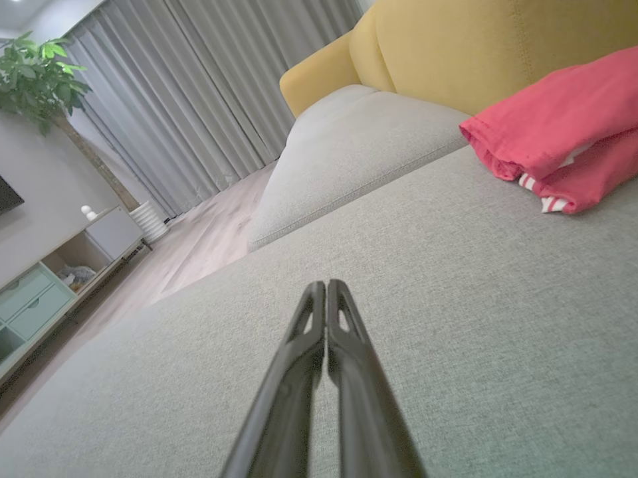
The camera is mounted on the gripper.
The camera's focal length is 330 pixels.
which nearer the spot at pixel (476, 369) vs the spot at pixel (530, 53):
the spot at pixel (476, 369)
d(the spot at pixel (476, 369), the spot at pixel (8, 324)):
2412 mm
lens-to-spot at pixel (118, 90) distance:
3489 mm
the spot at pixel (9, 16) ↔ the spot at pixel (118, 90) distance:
1006 mm
